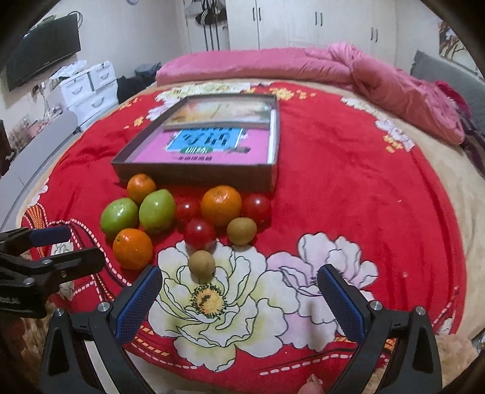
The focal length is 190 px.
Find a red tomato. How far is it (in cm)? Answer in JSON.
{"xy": [199, 234], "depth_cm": 16.1}
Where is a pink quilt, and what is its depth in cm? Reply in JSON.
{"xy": [310, 63], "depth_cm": 55.5}
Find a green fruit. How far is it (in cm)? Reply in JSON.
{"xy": [157, 208], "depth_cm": 17.3}
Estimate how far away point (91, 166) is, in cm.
27.8
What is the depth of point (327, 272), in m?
0.097
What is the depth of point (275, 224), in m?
0.177
